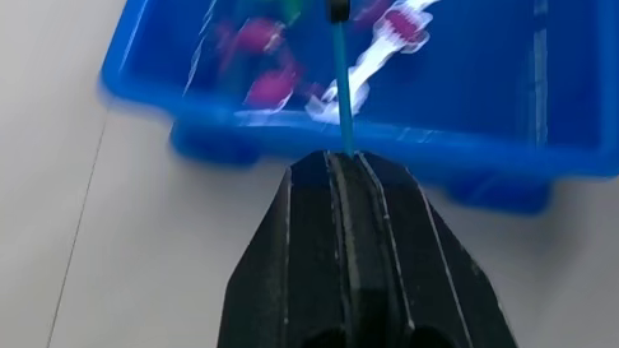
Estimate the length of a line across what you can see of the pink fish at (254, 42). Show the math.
Physical size ~ 3.3 cm
Edge pixels: (219, 48), (281, 38)
Size in the image = sqrt((281 - 219)**2 + (48 - 38)**2) = 63 px
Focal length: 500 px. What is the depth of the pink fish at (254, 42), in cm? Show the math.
Depth = focal length * physical size / size in the image = 500 * 3.3 / 63 = 26.2 cm
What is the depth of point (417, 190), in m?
0.073
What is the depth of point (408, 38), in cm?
25.4
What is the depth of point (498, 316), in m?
0.060
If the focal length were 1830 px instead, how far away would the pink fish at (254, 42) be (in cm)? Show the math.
Depth = focal length * physical size / size in the image = 1830 * 3.3 / 63 = 95.9 cm
